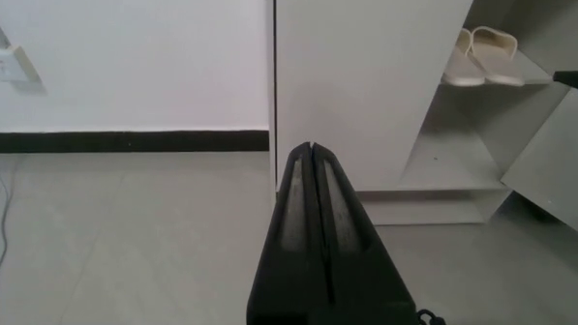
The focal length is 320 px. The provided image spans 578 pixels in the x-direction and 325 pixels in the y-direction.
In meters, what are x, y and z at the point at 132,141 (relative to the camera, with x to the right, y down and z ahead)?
(-0.349, -0.046, 0.683)

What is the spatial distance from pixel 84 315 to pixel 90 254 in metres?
0.108

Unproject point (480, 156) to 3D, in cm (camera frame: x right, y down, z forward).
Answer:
(35.7, -1.1, 58.2)

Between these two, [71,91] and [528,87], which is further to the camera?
[71,91]

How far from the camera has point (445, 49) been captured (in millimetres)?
358

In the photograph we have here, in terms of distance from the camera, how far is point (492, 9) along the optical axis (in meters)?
0.535

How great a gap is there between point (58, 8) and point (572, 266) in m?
1.032

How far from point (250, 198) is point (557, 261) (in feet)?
1.998

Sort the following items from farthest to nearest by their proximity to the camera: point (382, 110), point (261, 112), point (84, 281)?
point (261, 112) → point (84, 281) → point (382, 110)

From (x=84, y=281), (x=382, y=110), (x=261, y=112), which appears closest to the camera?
(x=382, y=110)

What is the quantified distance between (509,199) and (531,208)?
43 mm

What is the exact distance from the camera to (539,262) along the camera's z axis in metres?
0.588

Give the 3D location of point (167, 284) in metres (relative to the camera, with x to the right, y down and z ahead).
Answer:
(-0.208, 0.209, 0.520)

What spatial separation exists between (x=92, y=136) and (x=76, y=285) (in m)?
0.316

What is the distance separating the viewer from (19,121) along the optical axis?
25.27 inches

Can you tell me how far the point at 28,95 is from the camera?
60.4 centimetres

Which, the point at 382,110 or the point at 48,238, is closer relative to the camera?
the point at 382,110

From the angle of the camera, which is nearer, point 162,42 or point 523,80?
point 523,80

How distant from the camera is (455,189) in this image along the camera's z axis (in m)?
0.543

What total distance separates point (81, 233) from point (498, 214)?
83.7cm

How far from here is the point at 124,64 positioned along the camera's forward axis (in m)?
0.578

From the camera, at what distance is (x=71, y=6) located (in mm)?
507

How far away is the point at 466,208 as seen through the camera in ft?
2.109
